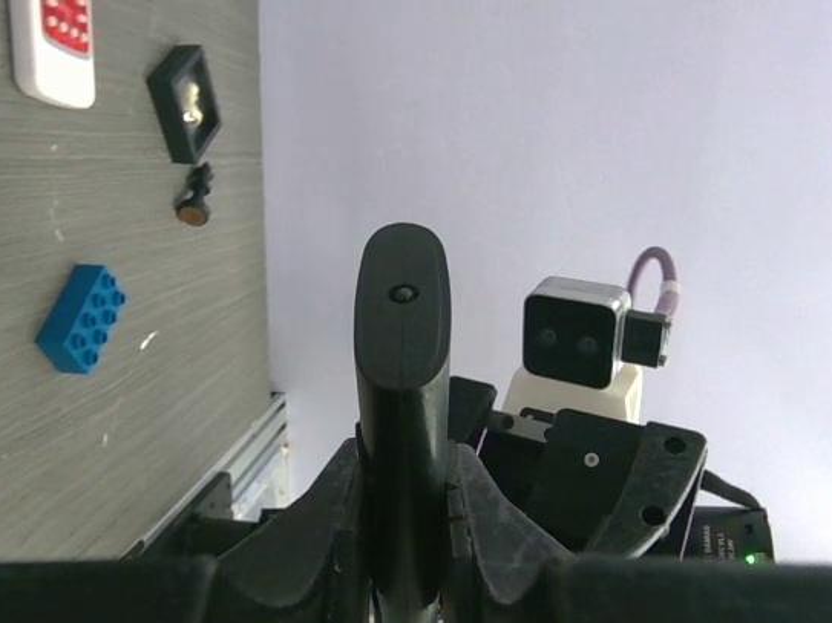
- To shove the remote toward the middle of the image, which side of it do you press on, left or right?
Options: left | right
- left
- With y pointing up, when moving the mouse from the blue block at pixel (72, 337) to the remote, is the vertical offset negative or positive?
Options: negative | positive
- positive
